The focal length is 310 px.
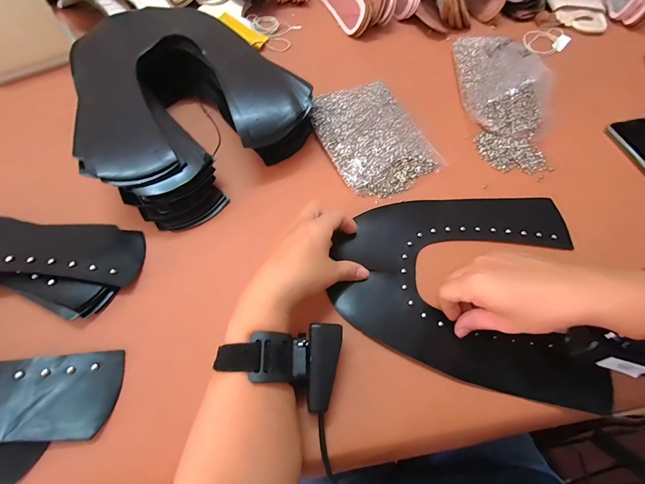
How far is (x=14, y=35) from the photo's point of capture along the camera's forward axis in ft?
1.38

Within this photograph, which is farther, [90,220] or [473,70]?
[473,70]

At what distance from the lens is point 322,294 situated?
320 millimetres

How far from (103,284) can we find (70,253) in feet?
0.17

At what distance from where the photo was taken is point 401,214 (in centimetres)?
37.7

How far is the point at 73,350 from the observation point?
285 millimetres

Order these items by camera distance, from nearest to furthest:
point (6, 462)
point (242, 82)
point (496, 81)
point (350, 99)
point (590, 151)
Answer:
point (6, 462)
point (242, 82)
point (350, 99)
point (496, 81)
point (590, 151)

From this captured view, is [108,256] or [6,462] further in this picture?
[108,256]

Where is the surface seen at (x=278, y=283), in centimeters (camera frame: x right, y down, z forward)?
(-3.6, 3.3, 24.8)

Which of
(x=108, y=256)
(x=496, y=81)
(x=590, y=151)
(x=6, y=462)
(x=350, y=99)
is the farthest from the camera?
(x=590, y=151)

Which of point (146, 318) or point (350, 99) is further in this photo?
point (350, 99)

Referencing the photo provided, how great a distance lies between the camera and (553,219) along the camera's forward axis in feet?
1.26

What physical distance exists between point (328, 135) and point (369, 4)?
0.28 metres

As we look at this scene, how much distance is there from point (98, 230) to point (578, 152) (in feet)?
2.45

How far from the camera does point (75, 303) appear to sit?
29.6 centimetres

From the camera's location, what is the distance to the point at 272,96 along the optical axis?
36.1cm

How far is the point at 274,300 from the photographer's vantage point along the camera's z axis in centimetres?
24.1

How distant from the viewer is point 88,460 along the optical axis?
252mm

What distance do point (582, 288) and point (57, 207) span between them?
0.54 m

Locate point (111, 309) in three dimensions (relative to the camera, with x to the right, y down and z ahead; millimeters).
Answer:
(-212, 68, 309)

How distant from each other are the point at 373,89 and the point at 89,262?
41.1 cm

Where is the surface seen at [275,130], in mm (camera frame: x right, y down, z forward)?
(-55, -130, 359)

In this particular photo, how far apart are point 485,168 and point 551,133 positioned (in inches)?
9.74
